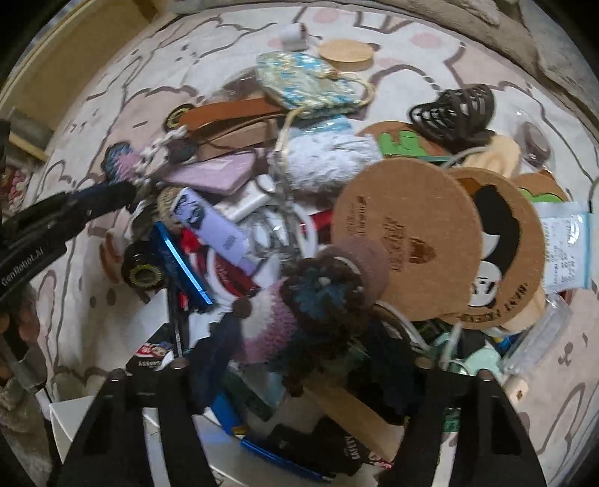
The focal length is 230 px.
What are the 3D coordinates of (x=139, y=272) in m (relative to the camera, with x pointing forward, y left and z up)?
(0.166, 0.141, -0.013)

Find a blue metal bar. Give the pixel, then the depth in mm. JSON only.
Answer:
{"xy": [184, 262], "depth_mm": 158}

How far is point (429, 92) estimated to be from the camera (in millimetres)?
174

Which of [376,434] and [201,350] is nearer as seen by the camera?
[201,350]

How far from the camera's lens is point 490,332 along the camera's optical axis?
0.370 ft

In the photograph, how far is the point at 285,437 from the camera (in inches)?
5.42

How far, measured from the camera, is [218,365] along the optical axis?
83 mm

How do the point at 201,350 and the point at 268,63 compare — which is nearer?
the point at 201,350

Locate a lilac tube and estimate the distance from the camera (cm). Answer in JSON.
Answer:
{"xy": [213, 225], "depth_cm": 15.1}

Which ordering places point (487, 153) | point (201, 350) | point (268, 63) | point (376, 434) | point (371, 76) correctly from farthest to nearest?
1. point (371, 76)
2. point (268, 63)
3. point (487, 153)
4. point (376, 434)
5. point (201, 350)

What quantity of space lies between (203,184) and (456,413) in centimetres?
24.9

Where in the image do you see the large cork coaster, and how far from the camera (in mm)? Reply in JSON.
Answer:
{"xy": [408, 232], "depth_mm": 117}

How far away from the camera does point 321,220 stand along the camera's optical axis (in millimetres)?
157

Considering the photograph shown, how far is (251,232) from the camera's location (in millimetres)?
158

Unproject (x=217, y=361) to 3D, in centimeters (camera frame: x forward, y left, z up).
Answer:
(8.3, 3.4, -4.2)

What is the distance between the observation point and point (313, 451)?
130 mm

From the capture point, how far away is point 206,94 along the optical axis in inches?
8.93

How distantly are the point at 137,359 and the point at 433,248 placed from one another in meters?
0.250

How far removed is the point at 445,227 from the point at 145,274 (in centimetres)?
22.4

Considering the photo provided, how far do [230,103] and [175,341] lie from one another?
215 millimetres
